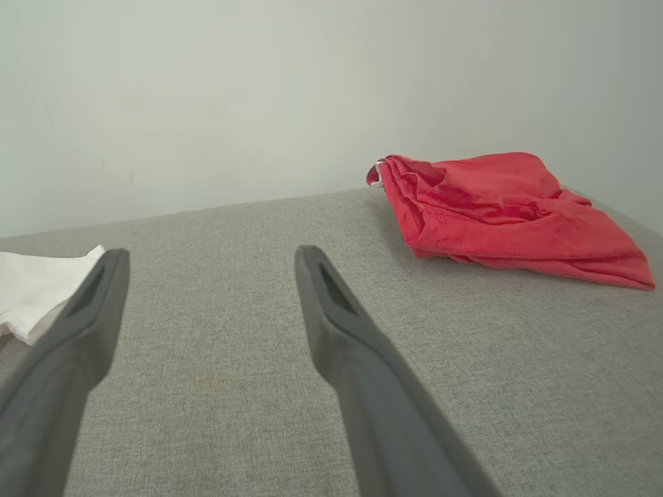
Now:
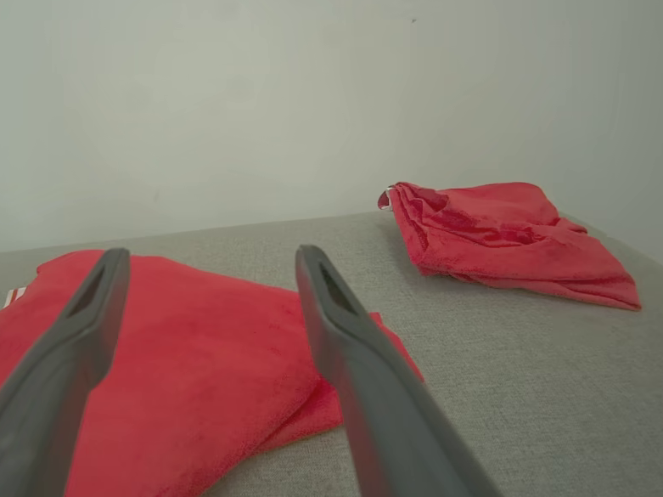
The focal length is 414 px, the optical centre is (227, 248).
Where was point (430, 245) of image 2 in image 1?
[427, 225]
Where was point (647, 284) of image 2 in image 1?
[658, 260]
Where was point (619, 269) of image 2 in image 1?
[629, 245]
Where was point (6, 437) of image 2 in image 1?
on the gripper
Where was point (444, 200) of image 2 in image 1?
[441, 173]
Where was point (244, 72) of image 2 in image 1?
[218, 39]
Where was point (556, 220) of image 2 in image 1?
[558, 192]
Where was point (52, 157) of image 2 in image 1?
[14, 138]
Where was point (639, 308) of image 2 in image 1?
[652, 288]
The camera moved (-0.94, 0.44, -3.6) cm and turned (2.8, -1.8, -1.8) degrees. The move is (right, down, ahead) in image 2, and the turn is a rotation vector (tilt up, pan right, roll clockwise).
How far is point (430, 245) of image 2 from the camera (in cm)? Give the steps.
Same point in image 1: (427, 225)
Lens distortion: small
With the camera's turn undone = (427, 225) rotated by (-2.8, 1.8, 1.8) degrees = (443, 252)
Disparity in x = 443 - 430 = 13 px
Pixels from centre = 443 - 227 = 216 px
Depth = (focal length * move right - pixels from centre * move ahead) / disparity = (414 * (-0.94) - 216 * (-3.6)) / 13 = (-389.16 - (-777.6)) / 13 = 388.44 / 13 = 29.9 cm
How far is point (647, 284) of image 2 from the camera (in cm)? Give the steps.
Same point in image 1: (658, 260)
Lens distortion: too large to triangulate
Depth by eye ≈ 31.7 cm
